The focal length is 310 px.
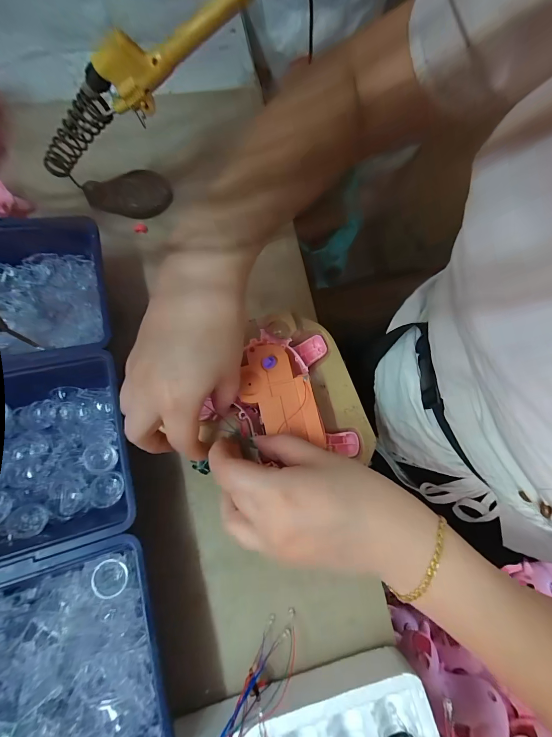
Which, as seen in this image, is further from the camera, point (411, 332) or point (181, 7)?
point (181, 7)

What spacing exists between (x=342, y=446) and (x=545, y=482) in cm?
13.5

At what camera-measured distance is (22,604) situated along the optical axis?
21.8 cm

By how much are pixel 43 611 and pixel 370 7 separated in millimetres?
948

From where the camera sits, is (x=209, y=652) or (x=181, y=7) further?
(x=181, y=7)

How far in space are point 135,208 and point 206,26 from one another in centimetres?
17.9

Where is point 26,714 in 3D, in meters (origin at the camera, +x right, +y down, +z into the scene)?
(-0.159, 0.220, 0.196)

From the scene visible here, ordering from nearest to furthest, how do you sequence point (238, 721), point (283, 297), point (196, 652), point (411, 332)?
point (238, 721)
point (196, 652)
point (411, 332)
point (283, 297)

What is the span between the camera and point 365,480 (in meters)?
0.185

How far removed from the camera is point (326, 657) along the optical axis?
24.7 cm

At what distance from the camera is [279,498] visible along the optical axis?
0.544ft

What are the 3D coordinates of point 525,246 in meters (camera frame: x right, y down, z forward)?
(0.141, -0.069, 0.174)

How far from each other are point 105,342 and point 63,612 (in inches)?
7.97

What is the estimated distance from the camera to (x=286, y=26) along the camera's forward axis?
0.534m

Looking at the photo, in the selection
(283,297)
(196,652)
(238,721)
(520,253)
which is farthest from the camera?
(283,297)

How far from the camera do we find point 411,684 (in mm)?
211

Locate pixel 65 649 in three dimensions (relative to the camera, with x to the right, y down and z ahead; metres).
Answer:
(-0.148, 0.198, 0.217)

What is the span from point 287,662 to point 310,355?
0.251 m

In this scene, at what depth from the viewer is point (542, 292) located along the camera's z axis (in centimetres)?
16.9

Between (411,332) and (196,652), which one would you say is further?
(411,332)

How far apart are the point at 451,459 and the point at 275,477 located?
211 mm

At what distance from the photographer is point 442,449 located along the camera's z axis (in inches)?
11.76

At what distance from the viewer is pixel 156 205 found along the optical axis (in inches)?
14.37
